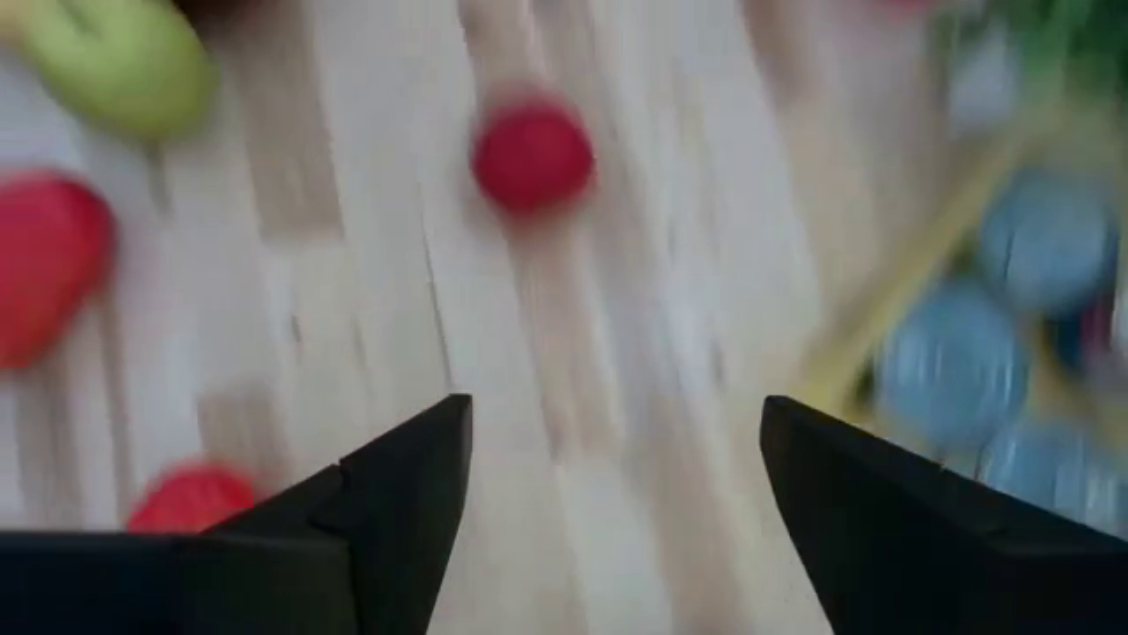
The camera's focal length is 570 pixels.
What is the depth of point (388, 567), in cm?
6.9
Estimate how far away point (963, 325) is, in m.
0.294
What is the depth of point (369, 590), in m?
0.064
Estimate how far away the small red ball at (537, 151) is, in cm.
30.0
